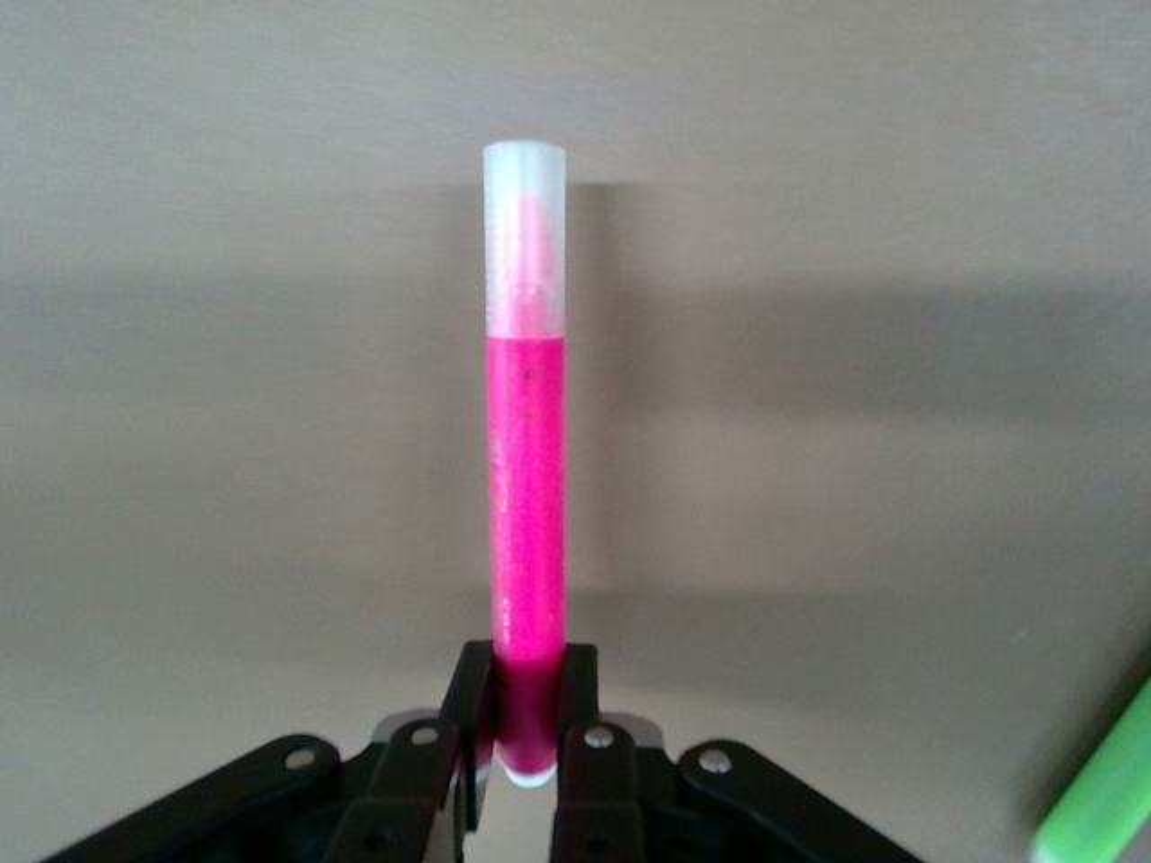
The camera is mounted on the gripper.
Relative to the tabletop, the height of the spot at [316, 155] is zero centimetres.
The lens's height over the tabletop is sixteen centimetres.
